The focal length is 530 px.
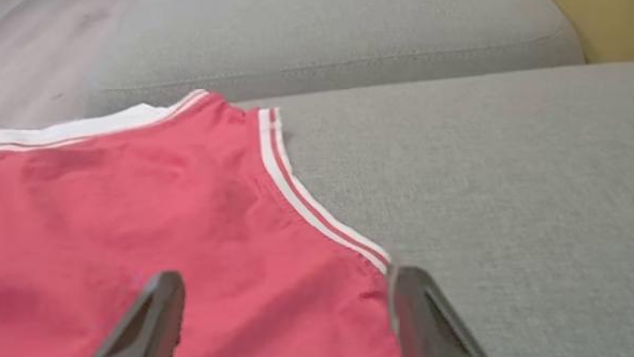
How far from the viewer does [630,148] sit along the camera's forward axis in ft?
1.00

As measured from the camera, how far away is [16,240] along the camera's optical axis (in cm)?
23.6

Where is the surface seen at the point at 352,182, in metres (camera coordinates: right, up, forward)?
(0.019, -0.003, 0.293)

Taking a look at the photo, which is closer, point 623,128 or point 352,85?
point 623,128

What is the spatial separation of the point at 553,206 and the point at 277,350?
0.16 metres

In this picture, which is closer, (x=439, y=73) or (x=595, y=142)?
(x=595, y=142)

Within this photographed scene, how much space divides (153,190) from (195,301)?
0.09 metres

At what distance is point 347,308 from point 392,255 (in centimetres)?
4.4

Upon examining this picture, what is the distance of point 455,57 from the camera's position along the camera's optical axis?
0.55 metres

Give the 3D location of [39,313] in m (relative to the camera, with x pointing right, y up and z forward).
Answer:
(-0.117, -0.056, 0.209)

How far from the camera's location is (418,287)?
9.9 centimetres

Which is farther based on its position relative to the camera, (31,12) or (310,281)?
(31,12)

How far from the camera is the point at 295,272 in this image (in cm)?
22.1

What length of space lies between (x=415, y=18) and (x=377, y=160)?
31.2cm

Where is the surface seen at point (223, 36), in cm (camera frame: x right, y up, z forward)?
(-10.3, 15.3, 59.4)

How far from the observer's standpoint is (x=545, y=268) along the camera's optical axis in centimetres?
23.1

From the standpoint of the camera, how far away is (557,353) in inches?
7.74

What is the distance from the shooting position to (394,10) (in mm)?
591

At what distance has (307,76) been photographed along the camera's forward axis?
55.3 centimetres

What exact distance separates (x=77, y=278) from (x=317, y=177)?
139mm

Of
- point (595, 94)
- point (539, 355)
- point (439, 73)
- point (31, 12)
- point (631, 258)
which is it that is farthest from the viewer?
point (31, 12)

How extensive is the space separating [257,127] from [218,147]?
0.03 m

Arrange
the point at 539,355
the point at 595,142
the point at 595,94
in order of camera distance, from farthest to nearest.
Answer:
the point at 595,94
the point at 595,142
the point at 539,355
